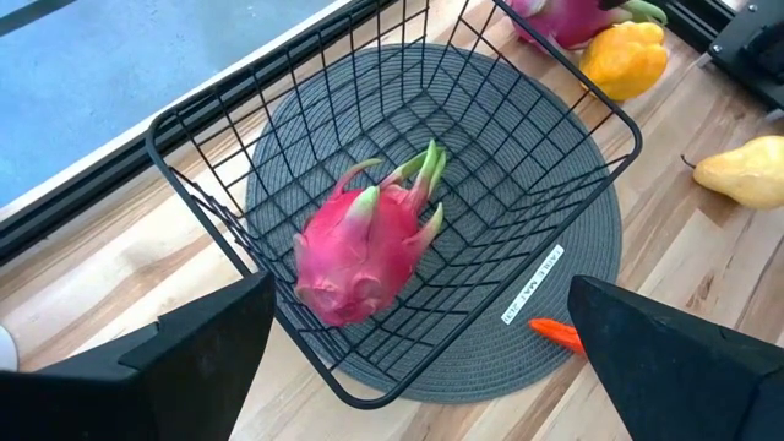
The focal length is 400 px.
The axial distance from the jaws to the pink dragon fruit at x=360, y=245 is 154 millimetres.
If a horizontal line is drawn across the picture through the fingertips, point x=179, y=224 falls above it.
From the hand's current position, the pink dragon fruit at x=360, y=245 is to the left.
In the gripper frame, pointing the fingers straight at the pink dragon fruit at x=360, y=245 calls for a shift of 34 millimetres left and 51 millimetres down.
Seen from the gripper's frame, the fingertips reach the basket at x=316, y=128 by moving 84 millimetres left, 13 millimetres up and 283 millimetres forward.
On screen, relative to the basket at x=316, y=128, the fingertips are lower.
